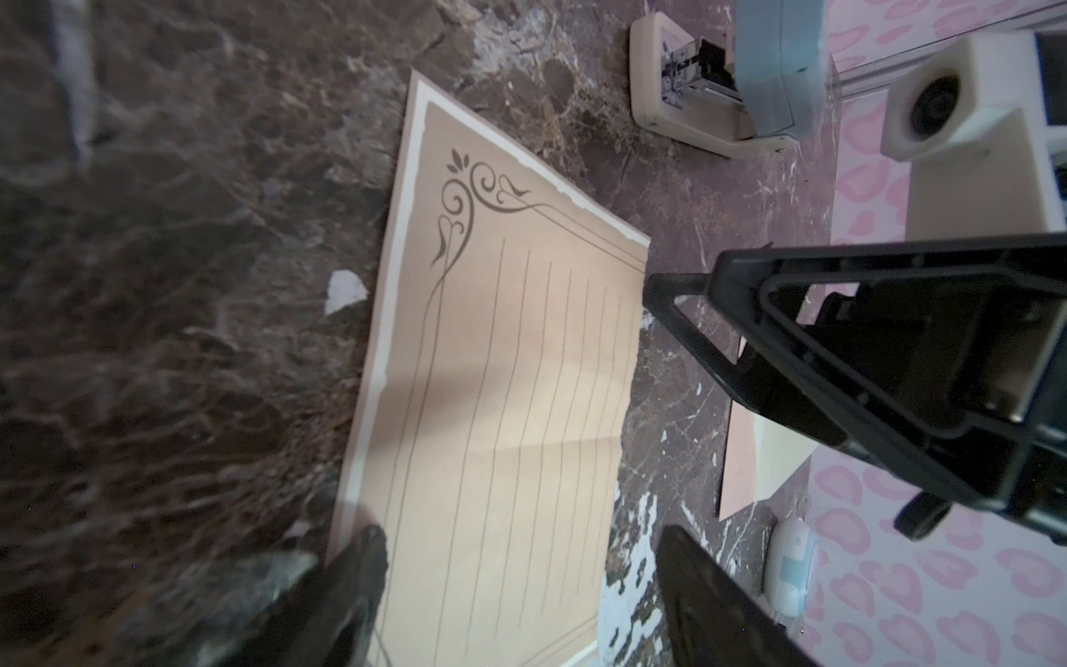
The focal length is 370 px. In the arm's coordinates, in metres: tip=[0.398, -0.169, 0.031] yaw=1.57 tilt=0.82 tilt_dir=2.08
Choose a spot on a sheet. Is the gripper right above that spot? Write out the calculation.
Sheet: pixel (483, 454)
Going straight down, the gripper lands at: (454, 505)
Offset right in the image ≈ 0.011 m
Offset up in the image ≈ 0.012 m
Image right, in the arm's axes = (cos(yaw), sin(yaw)) = (cos(1.57), sin(1.57)) = (0.001, 1.000)
Image up, in the arm's axes = (-sin(yaw), cos(yaw)) = (-1.000, 0.001)
Move = offset right * image right + offset up * image up = 0.011 * (0.001, 1.000) + 0.012 * (-1.000, 0.001) = (-0.012, 0.011) m
New position = tip + move = (0.398, -0.169) + (-0.012, 0.011) = (0.386, -0.158) m
Distance to move = sqrt((-0.012)^2 + 0.011^2) = 0.016 m
Lined up (within 0.02 m)? 0.016 < 0.02, so yes
